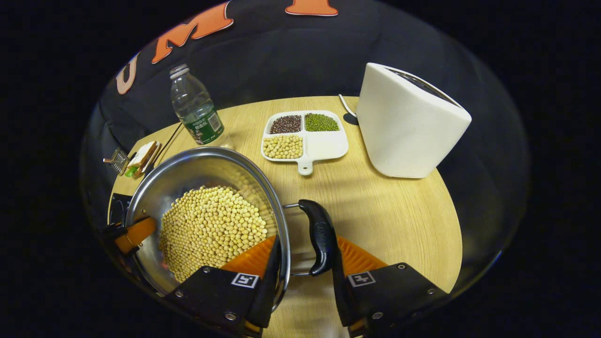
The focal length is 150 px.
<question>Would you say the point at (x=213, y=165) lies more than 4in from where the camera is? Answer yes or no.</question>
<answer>Yes</answer>
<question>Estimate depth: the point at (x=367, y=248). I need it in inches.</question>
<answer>6in</answer>
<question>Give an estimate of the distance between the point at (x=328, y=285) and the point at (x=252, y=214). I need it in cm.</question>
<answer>14cm</answer>
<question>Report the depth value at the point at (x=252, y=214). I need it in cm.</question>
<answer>18cm</answer>
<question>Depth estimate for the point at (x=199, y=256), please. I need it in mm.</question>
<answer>139mm</answer>
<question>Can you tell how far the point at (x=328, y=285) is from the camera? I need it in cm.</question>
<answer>13cm</answer>
